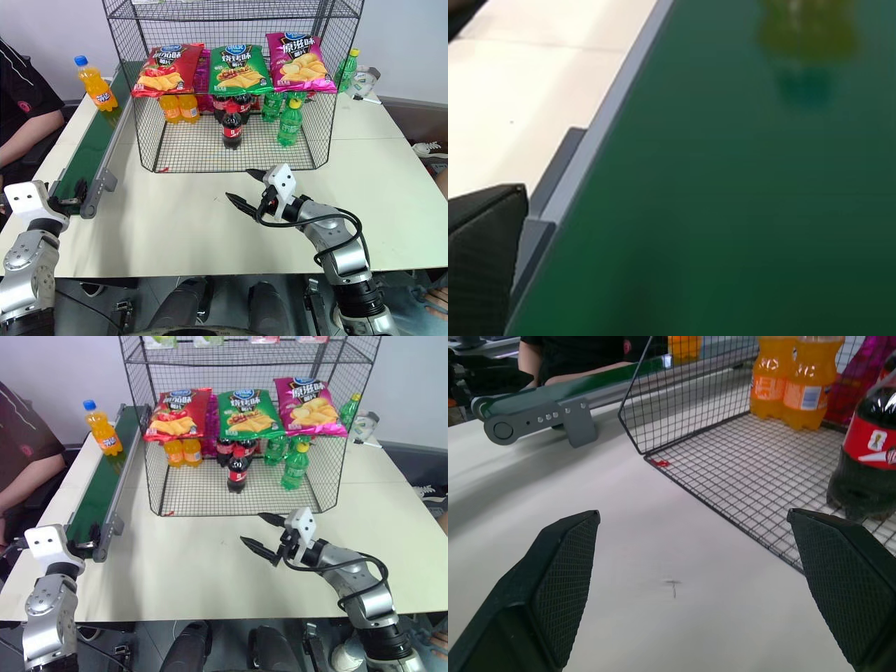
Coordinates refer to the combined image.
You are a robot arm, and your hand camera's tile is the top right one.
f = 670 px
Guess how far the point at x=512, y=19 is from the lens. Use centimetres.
41.6 centimetres
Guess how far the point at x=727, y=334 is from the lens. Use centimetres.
13.0 centimetres
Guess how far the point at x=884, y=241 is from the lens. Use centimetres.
14.4 centimetres
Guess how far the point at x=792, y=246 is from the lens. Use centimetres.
14.6 centimetres
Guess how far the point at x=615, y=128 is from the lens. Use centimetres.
18.8 centimetres
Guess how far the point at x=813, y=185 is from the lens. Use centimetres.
16.0 centimetres
